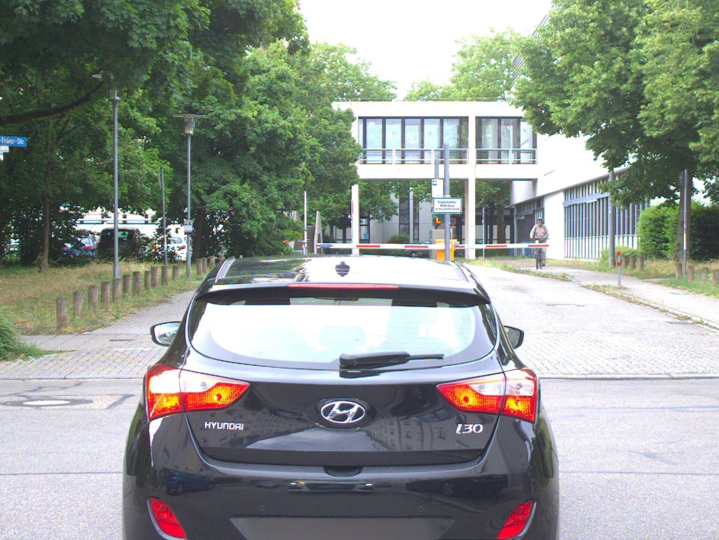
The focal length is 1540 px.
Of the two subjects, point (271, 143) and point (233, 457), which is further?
point (271, 143)

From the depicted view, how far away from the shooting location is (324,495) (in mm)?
5656

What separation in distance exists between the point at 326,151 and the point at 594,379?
3630 cm

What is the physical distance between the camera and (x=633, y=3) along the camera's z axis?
42.7m

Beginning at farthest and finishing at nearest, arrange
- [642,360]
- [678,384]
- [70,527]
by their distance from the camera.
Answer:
[642,360] → [678,384] → [70,527]

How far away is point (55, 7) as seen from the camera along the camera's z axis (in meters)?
23.4

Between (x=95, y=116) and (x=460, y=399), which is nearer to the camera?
(x=460, y=399)

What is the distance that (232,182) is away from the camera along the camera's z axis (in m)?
51.1

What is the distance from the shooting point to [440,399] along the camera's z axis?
19.0ft

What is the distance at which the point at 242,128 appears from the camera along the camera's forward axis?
5013cm

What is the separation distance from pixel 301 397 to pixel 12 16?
63.1ft

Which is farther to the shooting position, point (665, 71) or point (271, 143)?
point (271, 143)

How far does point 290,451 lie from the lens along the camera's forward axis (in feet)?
18.8

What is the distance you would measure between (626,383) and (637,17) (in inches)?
1073

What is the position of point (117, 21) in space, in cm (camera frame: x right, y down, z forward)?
(-374, -382, 2385)

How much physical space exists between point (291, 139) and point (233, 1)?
19.6 meters

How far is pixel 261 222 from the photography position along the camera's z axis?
50743 millimetres

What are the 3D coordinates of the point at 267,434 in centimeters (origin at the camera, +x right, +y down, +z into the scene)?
(-34, 60, 571)

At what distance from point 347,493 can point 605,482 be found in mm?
4560

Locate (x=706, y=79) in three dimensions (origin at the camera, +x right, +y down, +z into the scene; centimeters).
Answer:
(838, -456, 3707)

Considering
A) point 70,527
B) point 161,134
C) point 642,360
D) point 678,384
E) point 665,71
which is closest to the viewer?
point 70,527

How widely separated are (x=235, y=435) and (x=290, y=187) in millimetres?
46784

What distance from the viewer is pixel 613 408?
46.9 ft
